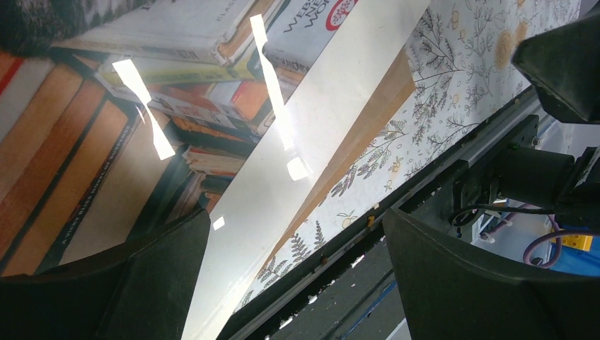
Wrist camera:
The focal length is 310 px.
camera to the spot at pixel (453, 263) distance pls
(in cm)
Looks like 8.3 cm.
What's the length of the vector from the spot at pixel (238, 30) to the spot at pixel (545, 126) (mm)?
~492 mm
